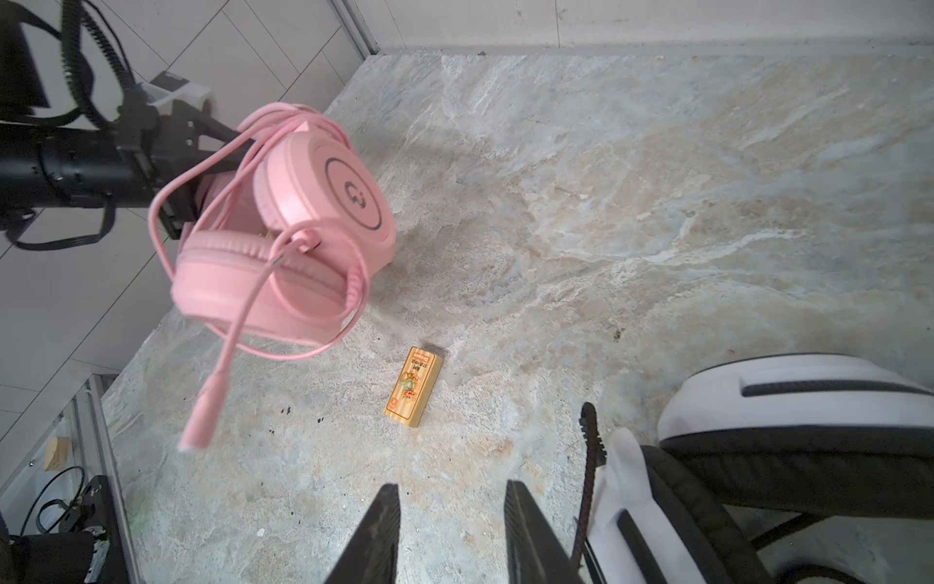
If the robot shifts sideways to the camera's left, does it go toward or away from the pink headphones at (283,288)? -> Toward.
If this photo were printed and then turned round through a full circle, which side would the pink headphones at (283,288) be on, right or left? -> Left.
